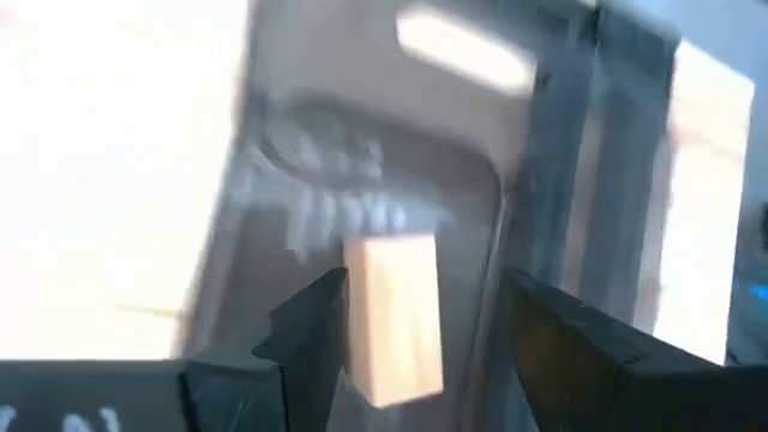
Q1. If the end effector wanted to touch the pale wood block, how should it shift along each of its own axes?
(a) left 0.01 m, up 0.04 m and forward 0.02 m (b) left 0.01 m, down 0.04 m and forward 0.02 m
A1. (b) left 0.01 m, down 0.04 m and forward 0.02 m

